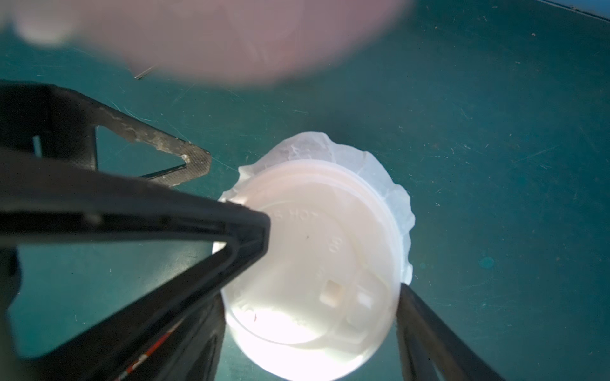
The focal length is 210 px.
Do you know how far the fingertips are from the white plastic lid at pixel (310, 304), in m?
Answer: 0.008 m.
